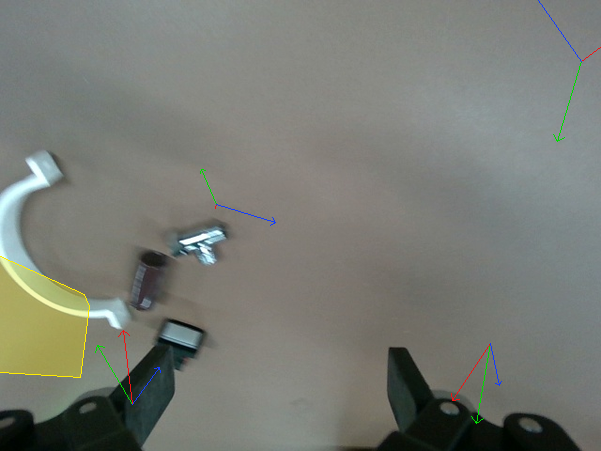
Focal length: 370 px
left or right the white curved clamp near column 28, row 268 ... Left.
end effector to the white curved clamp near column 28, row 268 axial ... 233 millimeters.
